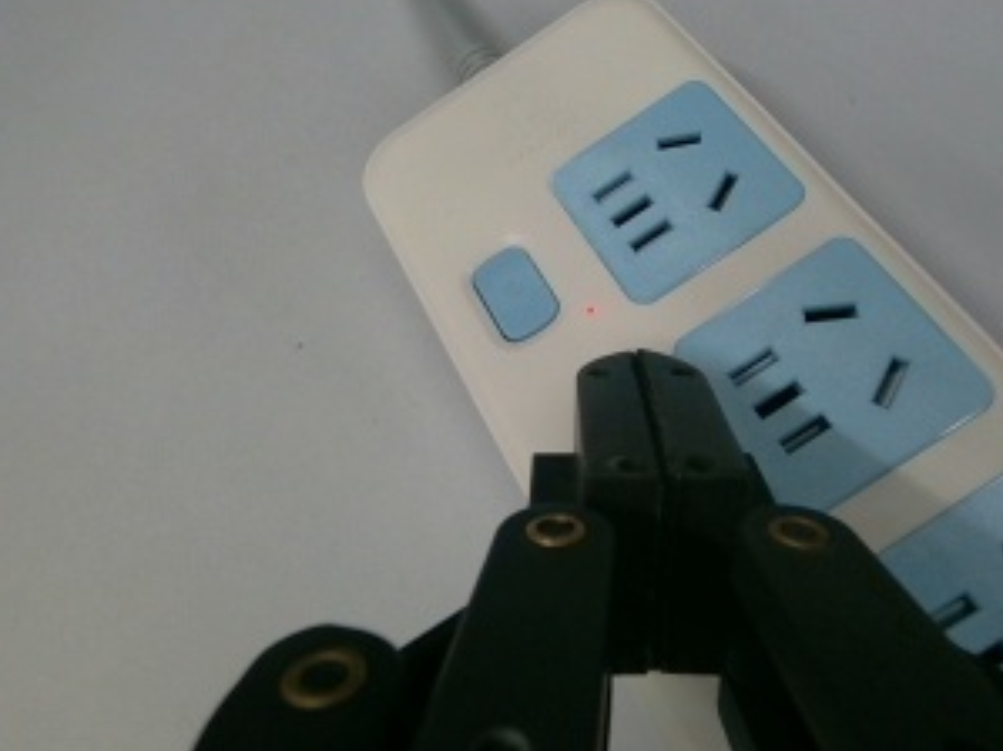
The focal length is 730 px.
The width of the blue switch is 1.1 cm.
